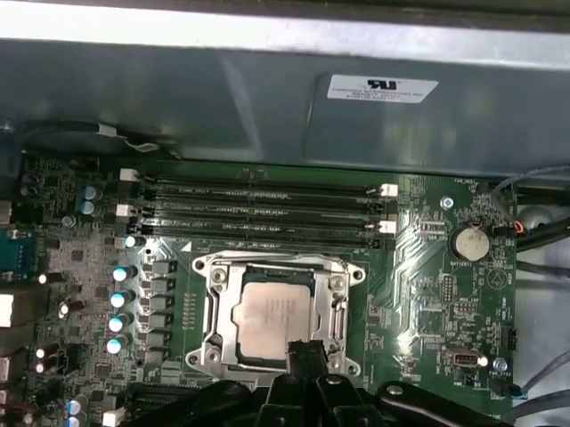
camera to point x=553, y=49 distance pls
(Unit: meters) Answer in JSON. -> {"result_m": 0.065}
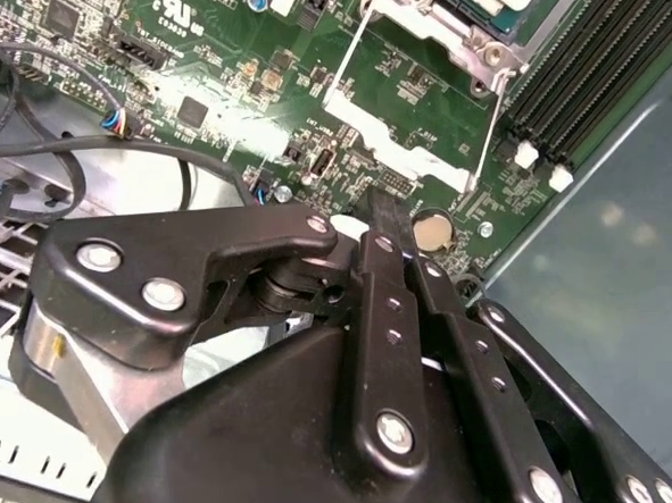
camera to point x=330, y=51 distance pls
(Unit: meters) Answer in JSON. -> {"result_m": 0.184}
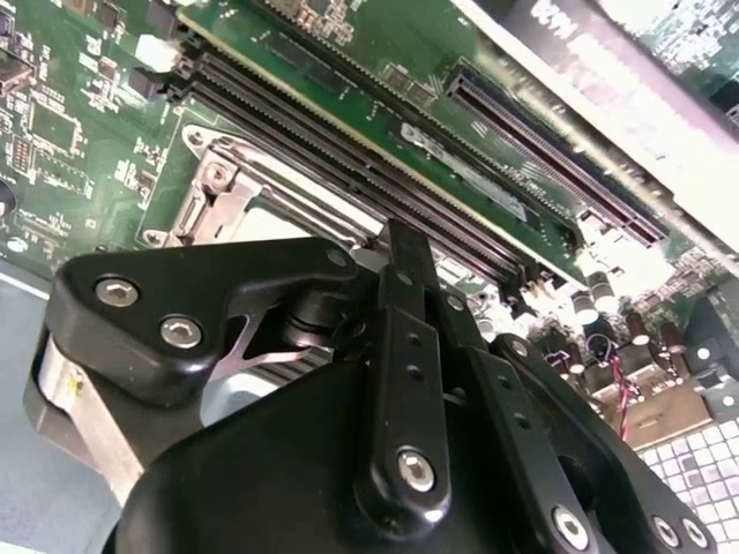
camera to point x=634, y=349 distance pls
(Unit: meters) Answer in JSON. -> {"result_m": 0.194}
